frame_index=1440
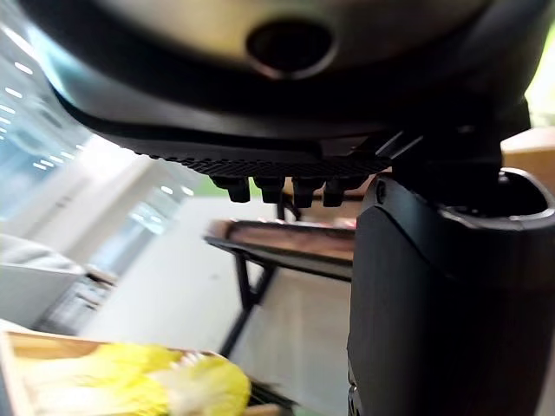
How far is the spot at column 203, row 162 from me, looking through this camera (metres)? It's about 0.071 m away.
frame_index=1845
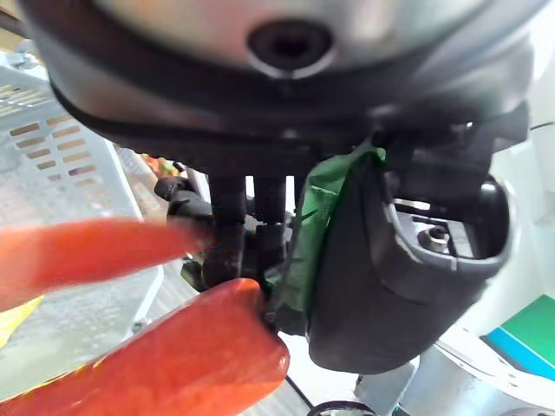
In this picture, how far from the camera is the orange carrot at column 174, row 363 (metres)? It's roughly 0.095 m from the lens.
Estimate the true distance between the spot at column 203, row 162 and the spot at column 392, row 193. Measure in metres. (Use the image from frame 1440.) It's about 0.050 m.
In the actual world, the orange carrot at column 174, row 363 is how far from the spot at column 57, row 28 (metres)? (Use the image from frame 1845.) About 0.100 m apart.
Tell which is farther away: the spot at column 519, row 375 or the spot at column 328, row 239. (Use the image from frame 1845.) Looks like the spot at column 519, row 375.
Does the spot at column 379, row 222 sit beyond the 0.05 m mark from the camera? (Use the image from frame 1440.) Yes
